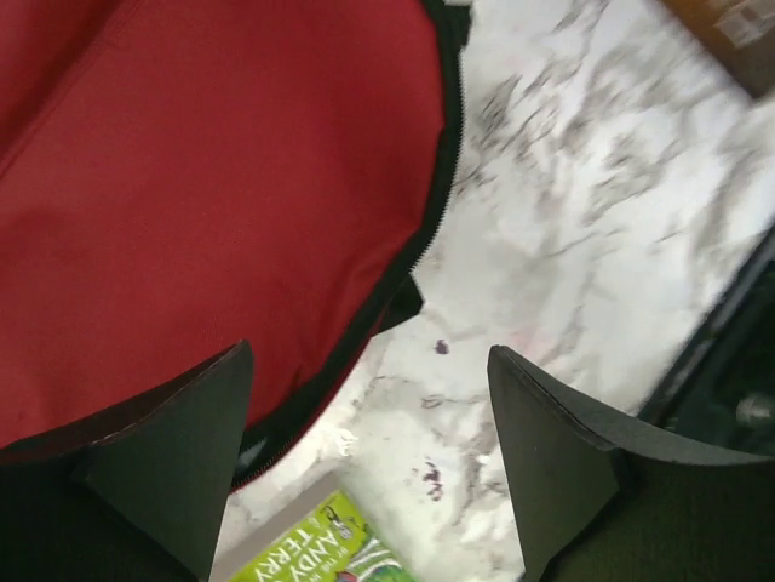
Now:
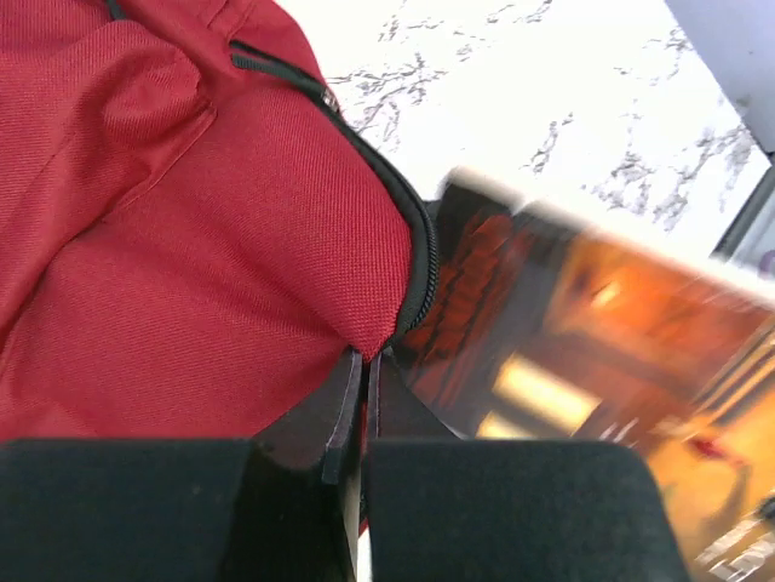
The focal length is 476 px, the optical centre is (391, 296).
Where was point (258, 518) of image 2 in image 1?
on the gripper
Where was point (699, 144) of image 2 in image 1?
out of view
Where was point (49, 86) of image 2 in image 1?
out of view
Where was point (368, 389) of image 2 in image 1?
on the gripper
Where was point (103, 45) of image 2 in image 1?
out of view
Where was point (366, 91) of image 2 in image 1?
out of view
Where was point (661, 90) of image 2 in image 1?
out of view
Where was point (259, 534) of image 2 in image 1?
on the gripper
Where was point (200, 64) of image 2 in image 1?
out of view
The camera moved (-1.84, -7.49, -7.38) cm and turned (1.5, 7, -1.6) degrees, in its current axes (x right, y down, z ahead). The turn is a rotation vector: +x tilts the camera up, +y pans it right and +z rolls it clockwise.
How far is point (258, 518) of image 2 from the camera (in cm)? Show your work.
Same point in image 1: it moves with the camera, so can't triangulate
Depth ~ 3.9 cm
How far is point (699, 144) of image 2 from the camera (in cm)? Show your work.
Same point in image 1: out of view, so can't triangulate
Depth ~ 45.2 cm
